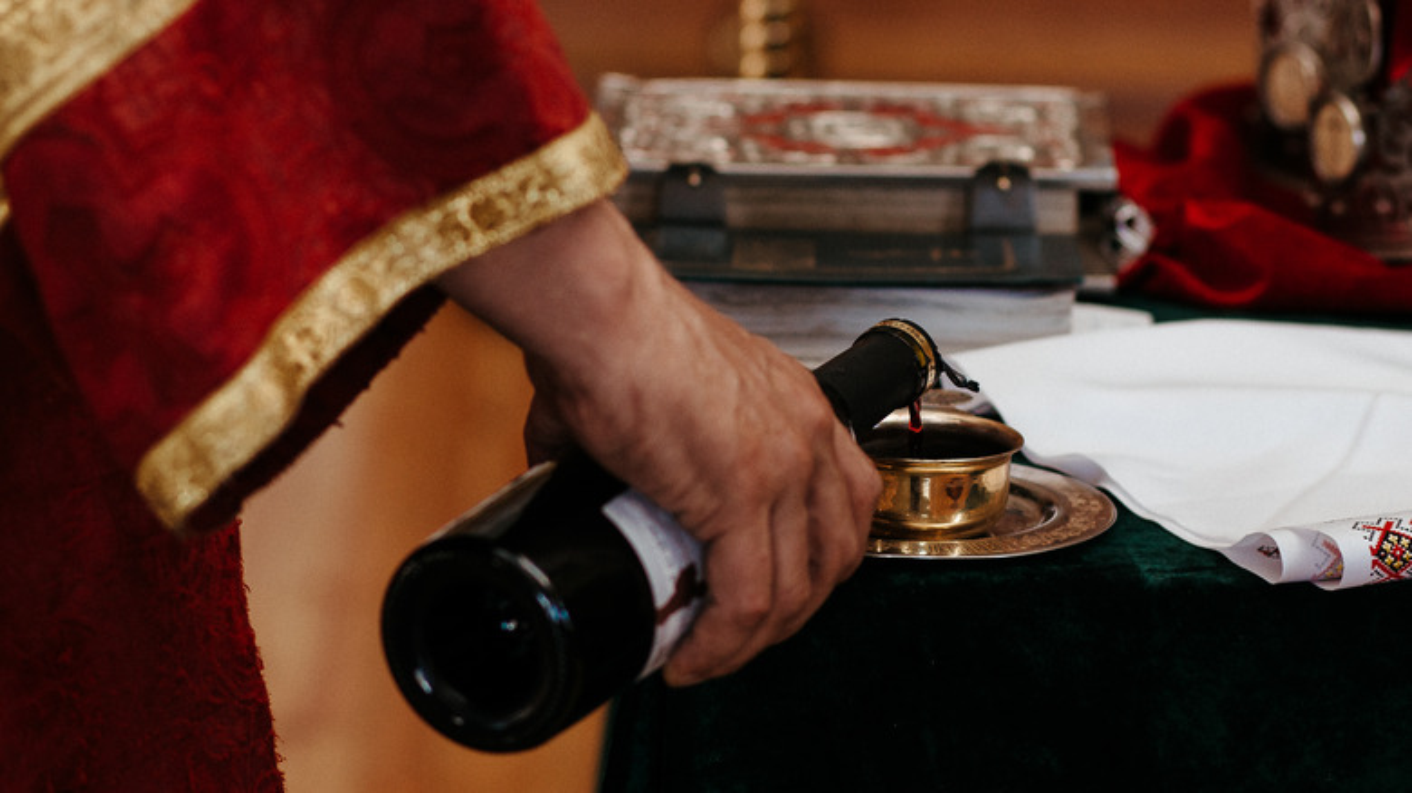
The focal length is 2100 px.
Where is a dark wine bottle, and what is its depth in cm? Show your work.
Pixel: (578, 580)
Opposite edges: (404, 694), (931, 341)
Span in pixels = sqrt((931 - 404)**2 + (694 - 341)**2) = 634 px
Real span ~ 24.5 cm
Distance = focal length * real span / span in pixels = 2100 * 24.5 / 634 = 81.2 cm
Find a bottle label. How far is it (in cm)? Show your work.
Pixel: (661, 569)
Opposite edges: (639, 493), (679, 640)
Span in pixels = sqrt((679 - 639)**2 + (640 - 493)**2) = 152 px
Real span ~ 6.0 cm
Distance = focal length * real span / span in pixels = 2100 * 6.0 / 152 = 82.9 cm
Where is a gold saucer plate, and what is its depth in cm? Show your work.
Pixel: (1020, 522)
Opposite edges: (868, 554), (1110, 500)
Span in pixels = sqrt((1110 - 868)**2 + (554 - 500)**2) = 248 px
Real span ~ 12.4 cm
Distance = focal length * real span / span in pixels = 2100 * 12.4 / 248 = 105.0 cm
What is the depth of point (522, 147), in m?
0.769
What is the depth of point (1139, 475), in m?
1.098
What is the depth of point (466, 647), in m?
0.833
